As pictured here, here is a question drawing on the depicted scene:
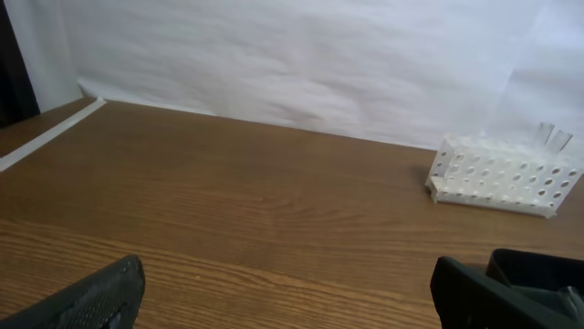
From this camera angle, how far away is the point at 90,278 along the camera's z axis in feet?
0.256

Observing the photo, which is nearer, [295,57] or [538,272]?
[538,272]

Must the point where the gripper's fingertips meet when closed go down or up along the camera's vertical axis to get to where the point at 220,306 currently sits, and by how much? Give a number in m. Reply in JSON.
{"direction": "down", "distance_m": 0.094}

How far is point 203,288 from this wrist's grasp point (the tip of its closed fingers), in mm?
223

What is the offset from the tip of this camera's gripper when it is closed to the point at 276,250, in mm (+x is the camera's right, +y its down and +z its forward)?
(-10, 62, 241)

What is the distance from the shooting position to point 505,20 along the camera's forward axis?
0.489 meters

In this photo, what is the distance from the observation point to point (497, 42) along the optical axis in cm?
50.6

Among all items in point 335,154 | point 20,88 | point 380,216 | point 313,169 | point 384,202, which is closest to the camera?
point 380,216

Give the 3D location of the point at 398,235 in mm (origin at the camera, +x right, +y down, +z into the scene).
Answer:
(145, 90, 379)

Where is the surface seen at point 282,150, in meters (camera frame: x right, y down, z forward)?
(-0.006, -0.028, 0.550)

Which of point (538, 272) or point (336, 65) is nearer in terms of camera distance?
point (538, 272)

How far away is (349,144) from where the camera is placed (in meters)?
0.601

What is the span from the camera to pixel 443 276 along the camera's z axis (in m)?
0.086

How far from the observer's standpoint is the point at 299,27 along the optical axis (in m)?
0.540

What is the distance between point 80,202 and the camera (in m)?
0.377

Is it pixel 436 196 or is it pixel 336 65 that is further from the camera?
pixel 336 65

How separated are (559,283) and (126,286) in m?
0.420

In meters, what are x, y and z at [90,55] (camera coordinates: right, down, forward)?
(-0.427, -0.241, 0.643)

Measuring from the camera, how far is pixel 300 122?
2.086ft

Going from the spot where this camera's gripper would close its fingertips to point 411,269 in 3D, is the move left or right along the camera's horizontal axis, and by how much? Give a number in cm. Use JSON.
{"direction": "right", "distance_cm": 14.2}

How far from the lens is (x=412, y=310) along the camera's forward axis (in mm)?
287

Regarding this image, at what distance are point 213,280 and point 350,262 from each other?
0.151 meters

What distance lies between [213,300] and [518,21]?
2.040ft

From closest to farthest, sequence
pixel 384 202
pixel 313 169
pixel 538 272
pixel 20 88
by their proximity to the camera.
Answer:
pixel 538 272
pixel 384 202
pixel 313 169
pixel 20 88

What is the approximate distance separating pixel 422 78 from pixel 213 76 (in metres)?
0.412

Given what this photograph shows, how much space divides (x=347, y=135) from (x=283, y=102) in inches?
6.01

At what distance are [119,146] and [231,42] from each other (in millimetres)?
283
